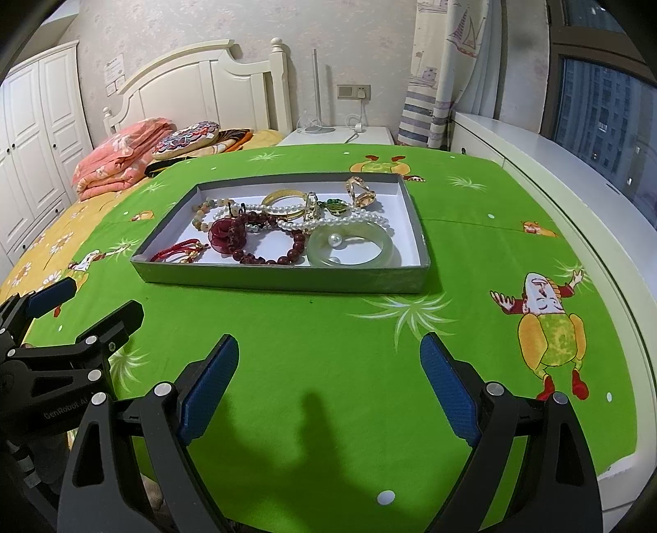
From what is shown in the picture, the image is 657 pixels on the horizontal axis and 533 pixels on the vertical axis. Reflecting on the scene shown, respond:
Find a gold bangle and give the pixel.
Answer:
(285, 201)

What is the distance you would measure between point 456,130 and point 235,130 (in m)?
1.099

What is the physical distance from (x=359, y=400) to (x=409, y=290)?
9.7cm

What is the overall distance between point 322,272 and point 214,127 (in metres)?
1.228

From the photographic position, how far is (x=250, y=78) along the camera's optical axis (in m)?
1.034

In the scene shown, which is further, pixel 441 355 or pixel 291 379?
pixel 291 379

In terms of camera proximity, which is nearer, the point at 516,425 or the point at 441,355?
the point at 516,425

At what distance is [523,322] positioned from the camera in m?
0.169

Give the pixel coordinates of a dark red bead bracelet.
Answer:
(267, 256)

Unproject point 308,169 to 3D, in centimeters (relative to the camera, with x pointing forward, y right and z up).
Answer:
(39.6, -3.5, 16.8)

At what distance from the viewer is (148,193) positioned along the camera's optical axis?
416 mm

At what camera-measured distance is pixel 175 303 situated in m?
0.207

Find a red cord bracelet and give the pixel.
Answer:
[176, 251]

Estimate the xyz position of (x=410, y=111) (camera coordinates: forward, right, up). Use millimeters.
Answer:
(873, 336, 673)

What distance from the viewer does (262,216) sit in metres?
0.262

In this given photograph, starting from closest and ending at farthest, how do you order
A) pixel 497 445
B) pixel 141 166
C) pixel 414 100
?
pixel 497 445 < pixel 414 100 < pixel 141 166

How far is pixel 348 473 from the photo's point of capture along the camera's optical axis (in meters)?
0.111

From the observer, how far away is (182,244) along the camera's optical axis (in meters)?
0.258

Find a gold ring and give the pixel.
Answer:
[361,191]

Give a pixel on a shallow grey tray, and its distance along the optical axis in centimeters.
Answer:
[283,283], 20.4 centimeters

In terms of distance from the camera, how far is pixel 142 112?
114.1cm

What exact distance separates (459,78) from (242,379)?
0.953 m

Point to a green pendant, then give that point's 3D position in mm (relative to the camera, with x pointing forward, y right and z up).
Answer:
(336, 207), at (285, 7, 73)
